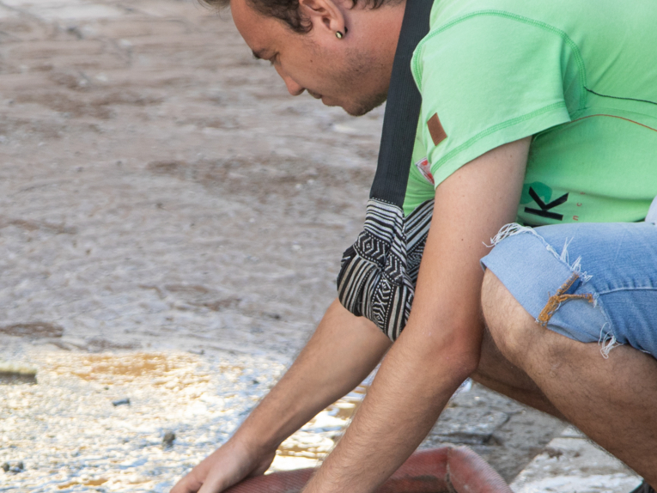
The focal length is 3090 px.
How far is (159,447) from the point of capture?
7.02 meters

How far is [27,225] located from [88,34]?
335cm

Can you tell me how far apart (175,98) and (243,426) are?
562cm

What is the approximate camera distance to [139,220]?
918 centimetres

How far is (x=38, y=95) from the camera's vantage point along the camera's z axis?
436 inches

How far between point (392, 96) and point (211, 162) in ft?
16.8

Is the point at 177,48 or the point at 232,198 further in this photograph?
the point at 177,48

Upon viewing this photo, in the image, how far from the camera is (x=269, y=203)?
372 inches

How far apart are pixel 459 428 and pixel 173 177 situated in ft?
9.26

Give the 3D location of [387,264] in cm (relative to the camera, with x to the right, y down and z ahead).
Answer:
(10, 3, 529)

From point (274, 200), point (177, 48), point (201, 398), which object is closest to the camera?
point (201, 398)

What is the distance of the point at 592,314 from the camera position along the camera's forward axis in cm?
473

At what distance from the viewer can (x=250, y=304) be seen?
8283 mm

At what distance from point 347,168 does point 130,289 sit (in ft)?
5.52

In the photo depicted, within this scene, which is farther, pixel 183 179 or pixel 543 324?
pixel 183 179

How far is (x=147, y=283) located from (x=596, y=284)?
12.8 feet

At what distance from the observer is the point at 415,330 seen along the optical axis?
15.5 ft

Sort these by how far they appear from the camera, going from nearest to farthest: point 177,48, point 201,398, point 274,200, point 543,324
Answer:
point 543,324 → point 201,398 → point 274,200 → point 177,48

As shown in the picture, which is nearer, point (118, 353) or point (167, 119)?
point (118, 353)

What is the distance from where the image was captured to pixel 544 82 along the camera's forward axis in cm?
456

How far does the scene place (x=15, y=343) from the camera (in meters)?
7.95

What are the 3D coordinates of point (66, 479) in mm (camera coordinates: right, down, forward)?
(-572, 510, 6741)

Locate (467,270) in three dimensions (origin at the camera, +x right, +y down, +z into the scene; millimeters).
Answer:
(209, 37, 4674)
